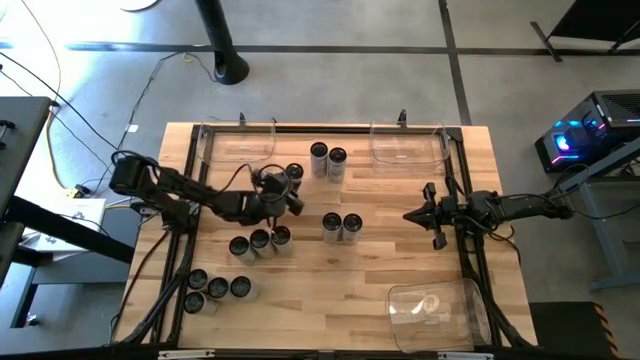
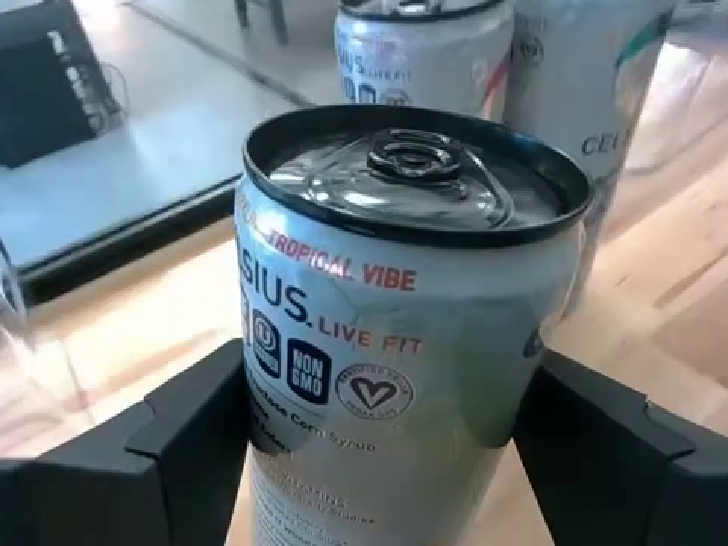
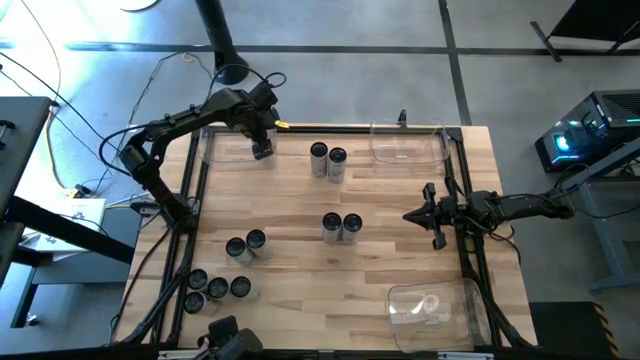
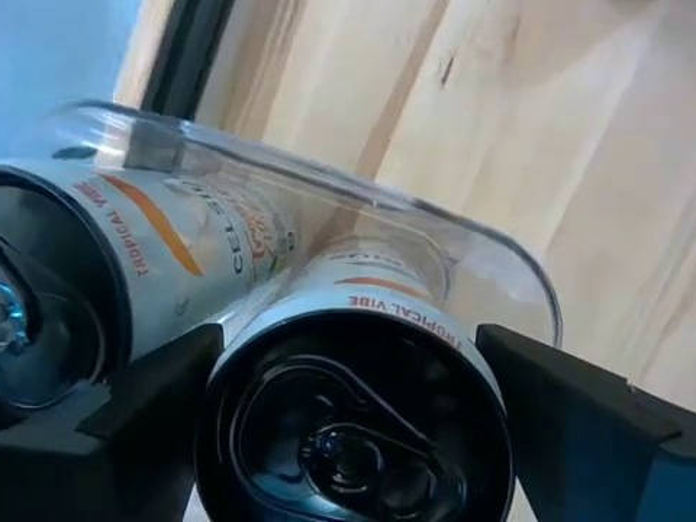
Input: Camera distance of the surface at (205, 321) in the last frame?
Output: 0.107 meters, roughly.
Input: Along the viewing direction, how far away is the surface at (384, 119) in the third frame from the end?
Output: I'd estimate 0.095 meters.
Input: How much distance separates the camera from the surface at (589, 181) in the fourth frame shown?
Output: It's about 0.223 meters away.
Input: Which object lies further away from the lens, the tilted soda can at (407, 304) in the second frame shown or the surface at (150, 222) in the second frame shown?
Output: The surface at (150, 222) in the second frame shown is further.
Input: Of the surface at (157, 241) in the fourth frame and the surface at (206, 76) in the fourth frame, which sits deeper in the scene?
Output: My answer is the surface at (206, 76) in the fourth frame.
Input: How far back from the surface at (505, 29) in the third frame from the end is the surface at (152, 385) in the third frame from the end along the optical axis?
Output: by 0.096 meters
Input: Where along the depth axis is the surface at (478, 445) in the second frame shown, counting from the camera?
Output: Depth: 0.080 meters.
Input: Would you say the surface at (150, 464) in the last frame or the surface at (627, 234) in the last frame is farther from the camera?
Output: the surface at (627, 234) in the last frame
